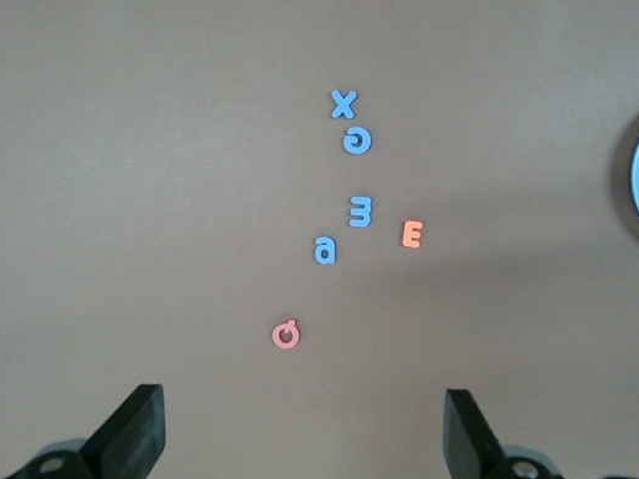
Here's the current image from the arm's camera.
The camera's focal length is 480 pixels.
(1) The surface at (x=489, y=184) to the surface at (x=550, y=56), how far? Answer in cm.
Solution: 16.7 centimetres.
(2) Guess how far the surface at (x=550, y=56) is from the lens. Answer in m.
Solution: 0.554 metres.
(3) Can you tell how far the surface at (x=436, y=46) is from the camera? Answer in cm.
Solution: 55.6 centimetres.
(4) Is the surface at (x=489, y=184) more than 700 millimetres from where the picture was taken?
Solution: No.
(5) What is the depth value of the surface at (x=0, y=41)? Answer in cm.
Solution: 56.9 centimetres.
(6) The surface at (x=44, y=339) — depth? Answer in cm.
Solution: 61.7 centimetres.
